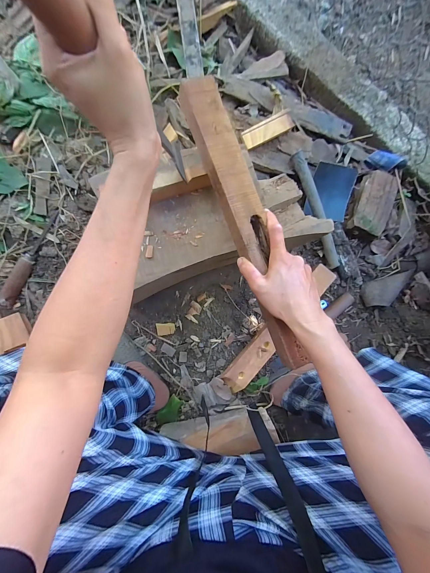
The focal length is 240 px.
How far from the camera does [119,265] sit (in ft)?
0.741

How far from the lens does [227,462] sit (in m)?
0.392

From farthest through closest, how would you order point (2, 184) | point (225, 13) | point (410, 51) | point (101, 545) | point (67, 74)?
point (410, 51)
point (225, 13)
point (2, 184)
point (101, 545)
point (67, 74)

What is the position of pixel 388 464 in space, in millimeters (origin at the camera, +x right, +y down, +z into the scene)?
(164, 168, 228)

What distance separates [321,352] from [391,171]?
569 millimetres

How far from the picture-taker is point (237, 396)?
0.567m

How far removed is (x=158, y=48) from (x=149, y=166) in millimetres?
585

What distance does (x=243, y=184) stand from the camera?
338 mm

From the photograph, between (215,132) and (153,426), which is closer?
(215,132)

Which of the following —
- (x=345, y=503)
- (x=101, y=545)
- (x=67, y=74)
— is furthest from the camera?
(x=345, y=503)

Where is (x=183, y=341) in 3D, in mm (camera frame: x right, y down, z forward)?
(-76, 132, 584)

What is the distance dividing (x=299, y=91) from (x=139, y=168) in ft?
2.097

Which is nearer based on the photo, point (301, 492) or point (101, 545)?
point (101, 545)

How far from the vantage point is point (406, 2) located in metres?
0.735

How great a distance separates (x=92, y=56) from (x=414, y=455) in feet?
1.421

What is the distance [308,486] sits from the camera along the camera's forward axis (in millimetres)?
329

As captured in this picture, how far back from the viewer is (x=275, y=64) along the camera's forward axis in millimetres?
577

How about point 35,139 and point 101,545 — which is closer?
point 101,545

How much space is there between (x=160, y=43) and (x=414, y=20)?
0.802m

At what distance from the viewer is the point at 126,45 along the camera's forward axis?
175 mm

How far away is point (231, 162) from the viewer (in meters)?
0.338

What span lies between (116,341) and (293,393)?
41.1 centimetres

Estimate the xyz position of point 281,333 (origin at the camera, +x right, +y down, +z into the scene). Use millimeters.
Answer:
(93, 66, 337)
